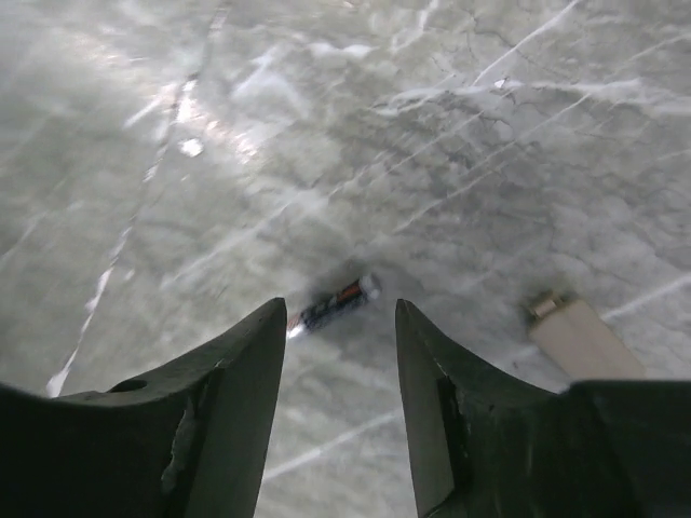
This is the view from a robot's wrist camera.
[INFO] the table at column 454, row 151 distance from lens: 6in.
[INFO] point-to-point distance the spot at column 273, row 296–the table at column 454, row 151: 3in.
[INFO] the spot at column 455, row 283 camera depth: 6in.
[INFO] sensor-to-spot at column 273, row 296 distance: 7in.
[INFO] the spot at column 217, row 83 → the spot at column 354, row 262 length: 3in.
